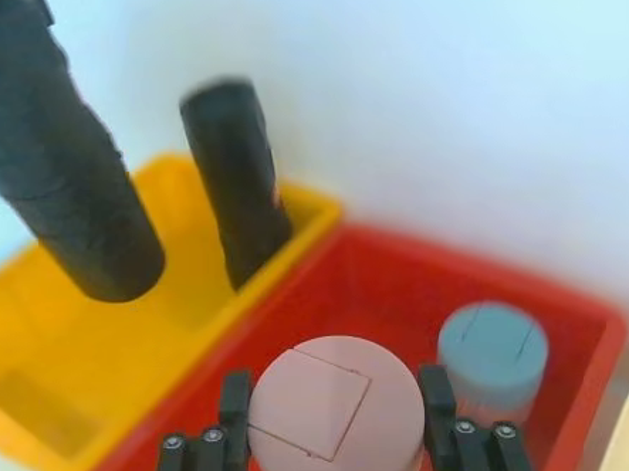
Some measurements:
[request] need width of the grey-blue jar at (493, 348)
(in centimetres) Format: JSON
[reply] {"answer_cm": 5.1}
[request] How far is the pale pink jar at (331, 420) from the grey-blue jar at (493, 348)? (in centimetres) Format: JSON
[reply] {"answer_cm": 14.1}
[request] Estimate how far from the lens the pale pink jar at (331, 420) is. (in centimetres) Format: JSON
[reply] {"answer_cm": 14.2}
